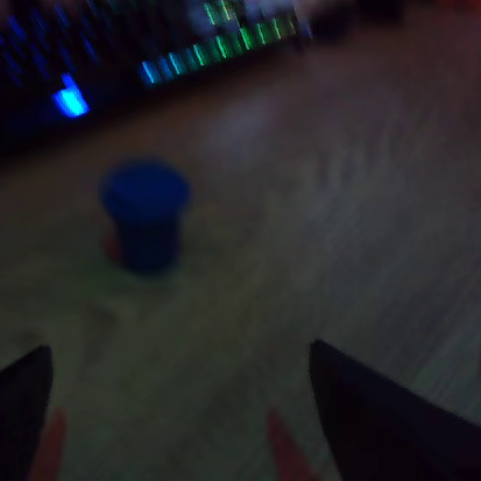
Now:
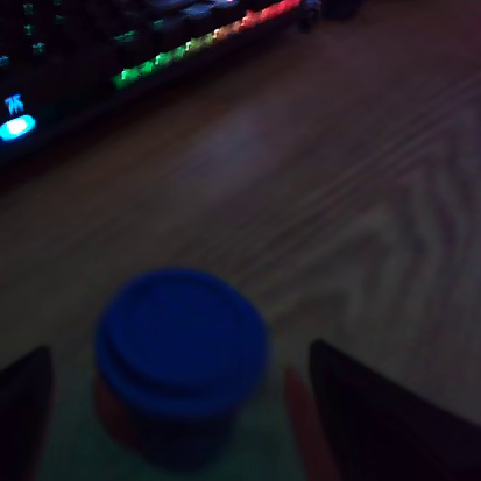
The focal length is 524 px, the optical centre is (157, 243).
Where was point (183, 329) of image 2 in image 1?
[148, 190]
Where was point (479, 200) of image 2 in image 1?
[380, 165]
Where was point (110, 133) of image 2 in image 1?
[138, 117]
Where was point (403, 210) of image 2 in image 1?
[325, 169]
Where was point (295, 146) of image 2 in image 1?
[265, 129]
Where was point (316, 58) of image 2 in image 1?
[300, 73]
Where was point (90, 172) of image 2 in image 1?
[120, 140]
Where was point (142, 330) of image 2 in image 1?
[127, 189]
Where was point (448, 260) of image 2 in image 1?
[343, 196]
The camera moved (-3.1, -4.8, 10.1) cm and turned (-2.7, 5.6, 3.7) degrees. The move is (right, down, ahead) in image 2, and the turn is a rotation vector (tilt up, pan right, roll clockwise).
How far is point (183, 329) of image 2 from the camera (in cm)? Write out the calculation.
Match in image 1: (148, 190)
Lens distortion: small
With the camera's turn undone = (148, 190) rotated by (2.7, -5.6, -3.7) degrees = (92, 167)
Shift in y = 167 - 329 = -162 px
Pixels from centre = 167 - 243 = -76 px
Depth = (focal length × move down - pixels from centre × move ahead) / shift = (524 × (-4.8) - (-76) × 10.1) / (-162) = (-2515.2 - (-767.6)) / (-162) = -1747.6 / (-162) = 10.8 cm
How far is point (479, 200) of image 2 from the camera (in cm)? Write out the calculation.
Match in image 1: (380, 165)
Lens distortion: small
With the camera's turn undone = (380, 165) rotated by (2.7, -5.6, -3.7) degrees = (317, 130)
Shift in x = 317 - 479 = -162 px
Pixels from centre = 317 - 157 = 160 px
Depth = (focal length × move right - pixels from centre × move ahead) / shift = (524 × (-3.1) - 160 × 10.1) / (-162) = (-1624.4 - 1616) / (-162) = -3240.4 / (-162) = 20.0 cm
